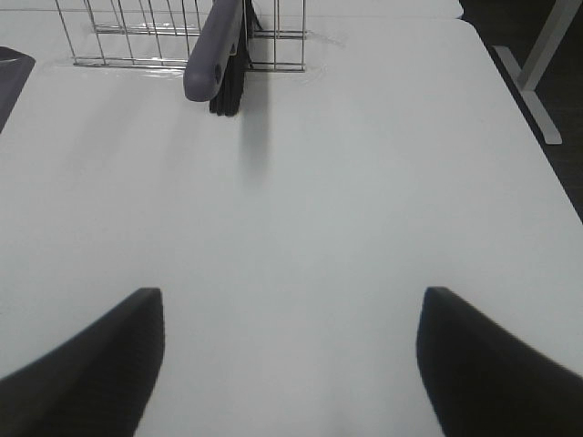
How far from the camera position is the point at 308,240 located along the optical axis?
42.6cm

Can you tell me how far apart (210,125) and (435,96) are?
281 mm

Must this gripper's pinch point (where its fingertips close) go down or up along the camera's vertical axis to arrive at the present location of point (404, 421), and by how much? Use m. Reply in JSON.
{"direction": "down", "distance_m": 0.125}

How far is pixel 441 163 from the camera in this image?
1.637 ft

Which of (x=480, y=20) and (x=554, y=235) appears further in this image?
(x=480, y=20)

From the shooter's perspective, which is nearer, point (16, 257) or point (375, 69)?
point (16, 257)

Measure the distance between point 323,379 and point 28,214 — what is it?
30.9cm

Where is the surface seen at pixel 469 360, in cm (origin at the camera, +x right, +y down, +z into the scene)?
(3.6, 3.2, 9.3)

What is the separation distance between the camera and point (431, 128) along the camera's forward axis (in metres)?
0.535

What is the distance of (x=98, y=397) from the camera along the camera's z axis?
82mm

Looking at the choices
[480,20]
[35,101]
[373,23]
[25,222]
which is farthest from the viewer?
[480,20]

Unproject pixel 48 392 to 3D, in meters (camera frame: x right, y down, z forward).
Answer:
(-0.037, 0.029, 0.071)

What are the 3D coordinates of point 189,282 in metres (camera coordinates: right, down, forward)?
(-0.087, 0.069, 0.392)

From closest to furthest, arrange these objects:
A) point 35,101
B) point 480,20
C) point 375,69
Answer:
1. point 35,101
2. point 375,69
3. point 480,20

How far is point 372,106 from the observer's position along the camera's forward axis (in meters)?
0.557

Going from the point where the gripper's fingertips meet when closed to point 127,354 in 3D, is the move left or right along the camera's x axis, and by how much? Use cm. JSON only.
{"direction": "left", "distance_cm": 3.4}

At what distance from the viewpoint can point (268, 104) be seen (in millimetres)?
552

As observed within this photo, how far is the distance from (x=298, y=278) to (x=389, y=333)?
88mm

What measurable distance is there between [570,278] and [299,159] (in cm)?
27.9

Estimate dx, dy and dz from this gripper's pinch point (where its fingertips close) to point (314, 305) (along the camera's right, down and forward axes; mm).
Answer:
(19, 55, 263)

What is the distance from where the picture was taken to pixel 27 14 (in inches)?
25.78

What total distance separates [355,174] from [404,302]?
0.495 feet

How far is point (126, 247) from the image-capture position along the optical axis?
413 millimetres

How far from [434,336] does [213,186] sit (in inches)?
14.74

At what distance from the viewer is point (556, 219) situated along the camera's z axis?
45.5 cm

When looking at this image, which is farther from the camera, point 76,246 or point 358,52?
point 358,52

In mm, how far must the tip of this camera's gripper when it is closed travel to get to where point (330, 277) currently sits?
285
